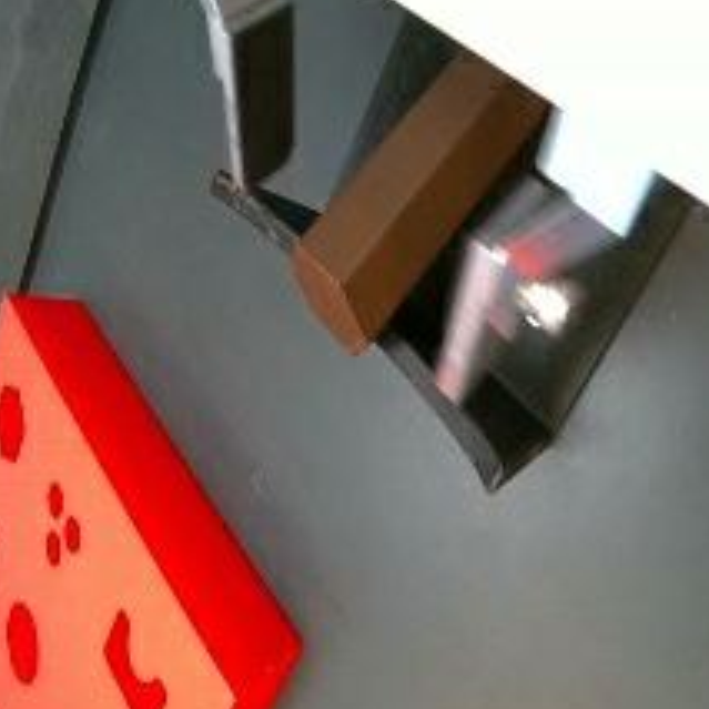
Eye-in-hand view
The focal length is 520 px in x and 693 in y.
camera-to-pixel <441, 34> distance (metres): 0.210
pixel <111, 497> z-depth (metres): 0.245
measured depth of pixel <158, 234> (metres): 0.303
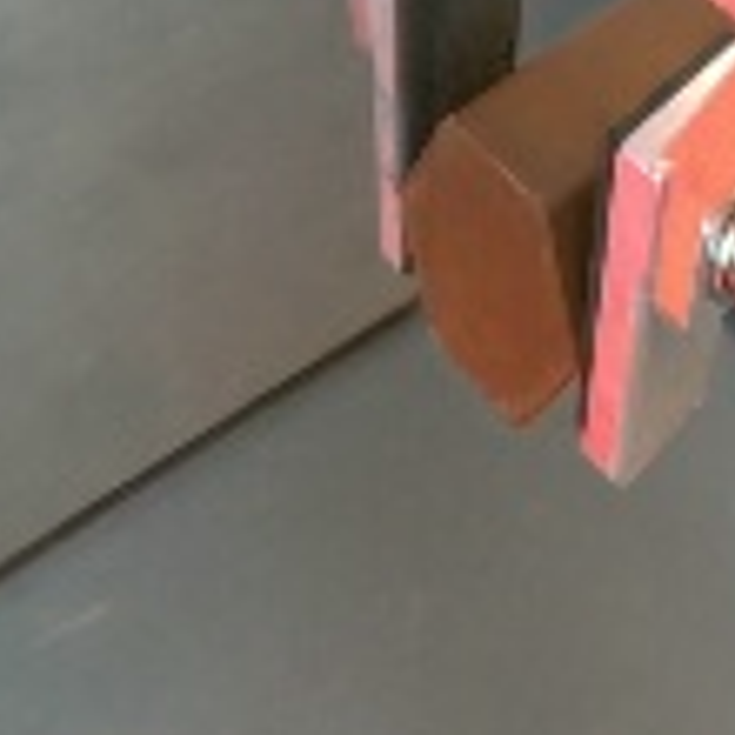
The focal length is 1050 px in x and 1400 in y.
camera-to-pixel <604, 350> distance (metres): 0.123
pixel <631, 524> z-depth (metres): 0.387
measured depth of pixel <36, 16> (metres): 0.386
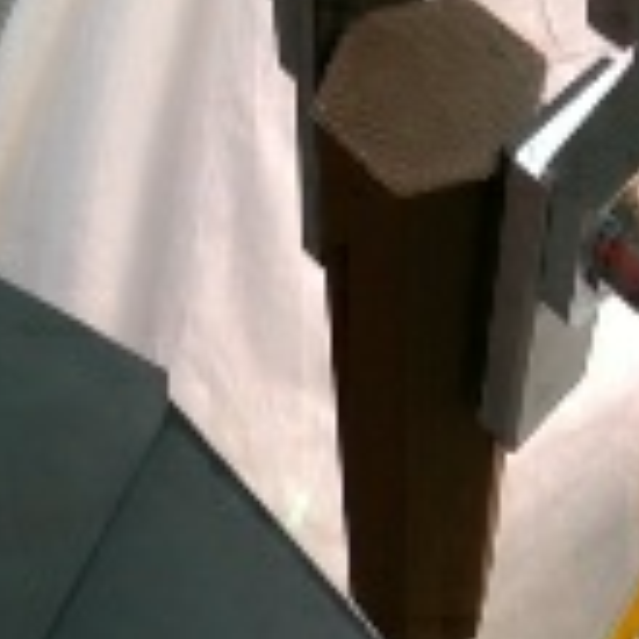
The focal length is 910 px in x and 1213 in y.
camera-to-pixel <142, 554> distance (metres): 0.536
pixel <444, 496> z-depth (metres): 0.153
measured depth of pixel <357, 90> (metres): 0.130
